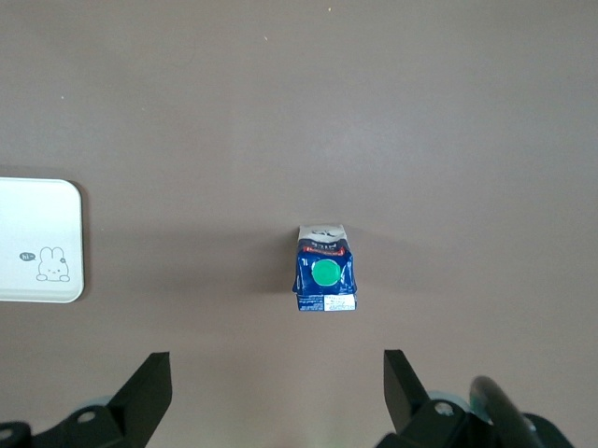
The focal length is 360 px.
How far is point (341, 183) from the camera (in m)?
0.621
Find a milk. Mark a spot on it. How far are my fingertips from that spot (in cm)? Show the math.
Where the fingertips would meet: pixel (277, 357), depth ≈ 16.4 cm
Milk: pixel (326, 271), depth ≈ 43.4 cm
Forward = object depth - fingertip depth = 43.4 - 16.4 = 27.0 cm
Right of the fingertips ≈ 4.1 cm
Down from the fingertips ≈ -0.5 cm
Straight-line distance = √(forward² + right² + down²) = √(27.0² + 4.1² + (-0.5)²) = 27.3 cm
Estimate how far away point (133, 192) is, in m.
0.627
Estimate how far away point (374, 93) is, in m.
0.601
